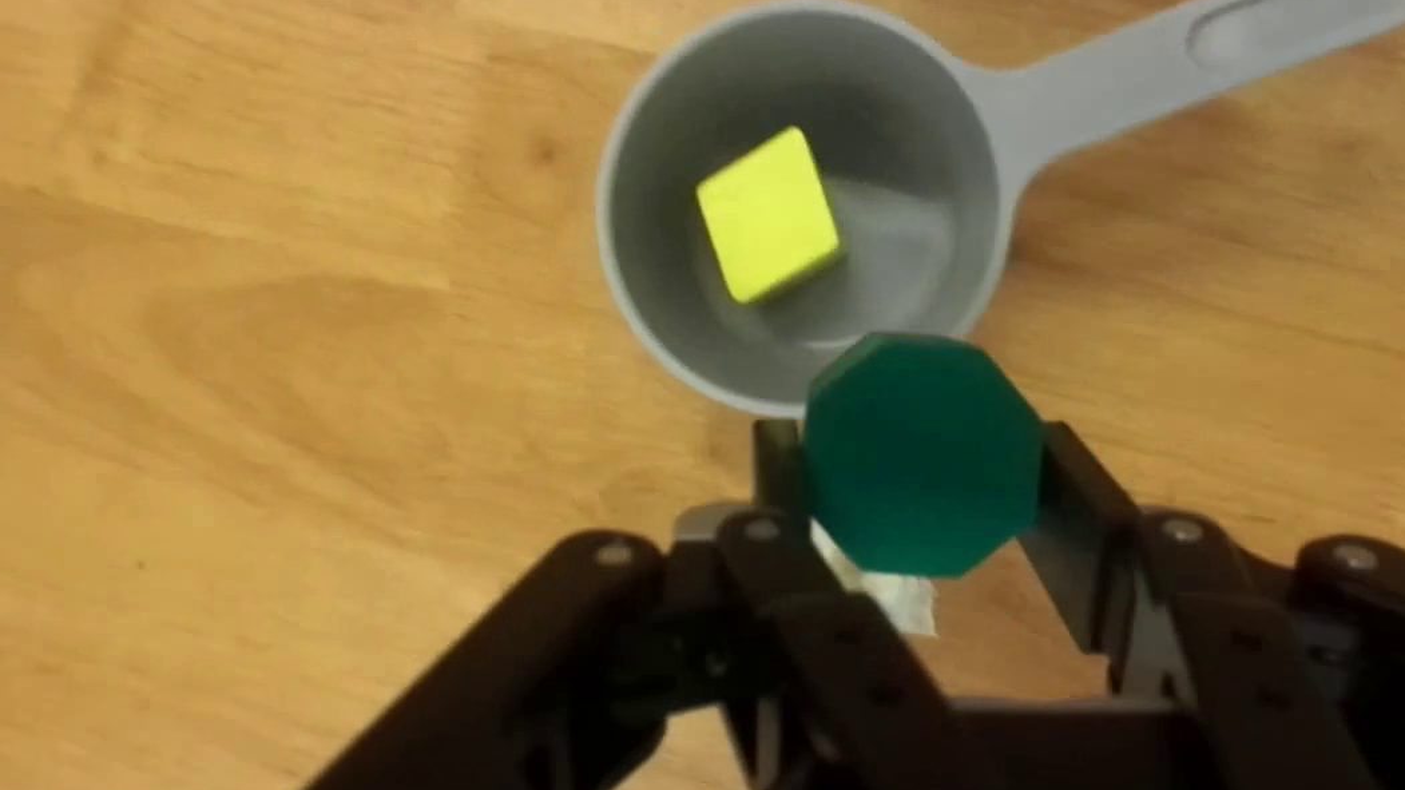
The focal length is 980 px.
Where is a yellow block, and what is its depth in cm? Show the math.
Position in the image: (766, 215)
Edge pixels: (745, 154), (790, 285)
Size in pixels = √((790 − 745)² + (285 − 154)²) = 139 px
Actual size ≈ 3.2 cm
Depth = focal length × actual size / size in pixels = 980 × 3.2 / 139 = 22.6 cm
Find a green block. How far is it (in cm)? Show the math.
Position in the image: (923, 463)
Edge pixels: (916, 576), (928, 336)
Size in pixels = √((928 − 916)² + (576 − 336)²) = 240 px
Actual size ≈ 3.9 cm
Depth = focal length × actual size / size in pixels = 980 × 3.9 / 240 = 15.9 cm
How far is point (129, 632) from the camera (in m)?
0.308
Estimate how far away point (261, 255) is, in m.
0.292
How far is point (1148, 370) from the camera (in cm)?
24.9
